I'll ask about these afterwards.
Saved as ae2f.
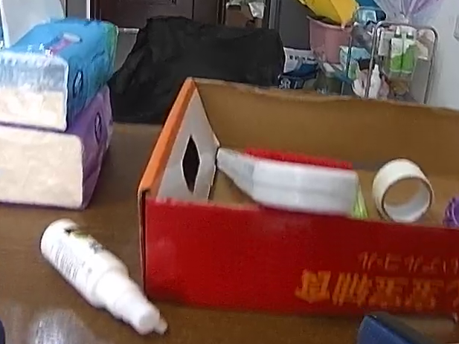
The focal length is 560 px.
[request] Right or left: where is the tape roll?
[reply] right
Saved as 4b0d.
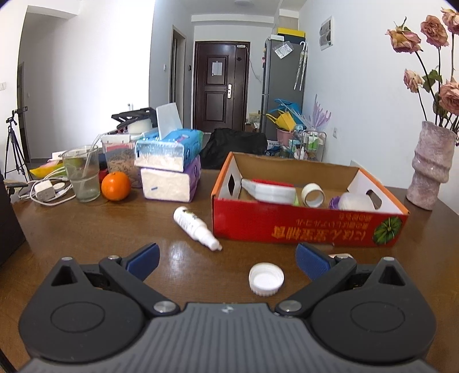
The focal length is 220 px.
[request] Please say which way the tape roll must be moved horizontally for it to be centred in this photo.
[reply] left
